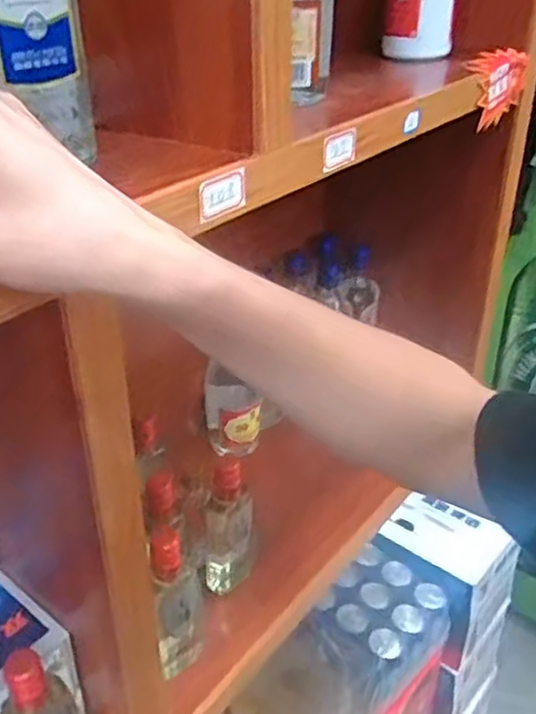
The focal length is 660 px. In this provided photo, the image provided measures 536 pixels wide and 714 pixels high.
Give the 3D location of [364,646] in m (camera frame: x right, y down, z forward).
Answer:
(0.151, 0.474, 1.141)

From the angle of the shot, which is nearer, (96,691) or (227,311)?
(227,311)

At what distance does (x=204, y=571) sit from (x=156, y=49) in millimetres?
538

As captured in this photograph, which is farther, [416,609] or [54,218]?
[416,609]

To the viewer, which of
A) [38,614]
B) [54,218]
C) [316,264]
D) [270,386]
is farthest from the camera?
[316,264]

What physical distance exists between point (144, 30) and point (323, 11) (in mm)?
165

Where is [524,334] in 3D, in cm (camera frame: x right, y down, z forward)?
(54.9, -5.4, 151.5)

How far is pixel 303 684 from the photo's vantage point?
110.5cm

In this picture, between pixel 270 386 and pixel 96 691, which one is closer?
pixel 270 386

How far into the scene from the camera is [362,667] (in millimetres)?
1122

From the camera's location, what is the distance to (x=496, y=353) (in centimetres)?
157.4

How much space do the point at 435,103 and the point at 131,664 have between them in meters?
0.54

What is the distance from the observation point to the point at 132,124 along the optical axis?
1.592 feet

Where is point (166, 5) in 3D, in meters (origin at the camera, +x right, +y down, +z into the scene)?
(-0.068, -0.233, 0.424)

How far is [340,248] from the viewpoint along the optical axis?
3.156ft

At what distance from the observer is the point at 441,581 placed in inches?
48.58

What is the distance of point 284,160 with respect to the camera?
0.44m

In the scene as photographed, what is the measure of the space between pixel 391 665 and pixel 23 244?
106.1 centimetres

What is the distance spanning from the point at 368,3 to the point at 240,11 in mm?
990

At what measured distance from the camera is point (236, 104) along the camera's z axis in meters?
0.43

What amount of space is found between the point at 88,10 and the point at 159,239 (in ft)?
0.91

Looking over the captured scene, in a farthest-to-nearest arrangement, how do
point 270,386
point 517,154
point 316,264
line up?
point 316,264 → point 517,154 → point 270,386
